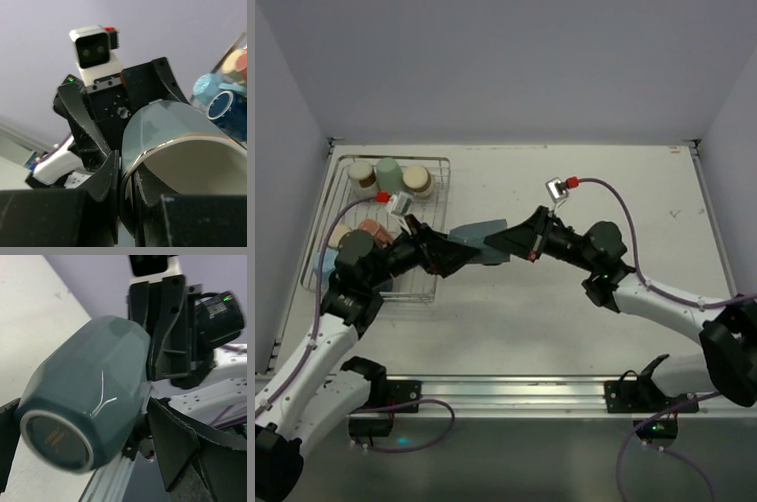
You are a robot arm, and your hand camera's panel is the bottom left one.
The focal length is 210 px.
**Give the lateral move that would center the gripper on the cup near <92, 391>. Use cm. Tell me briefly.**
0.6 cm right or so.

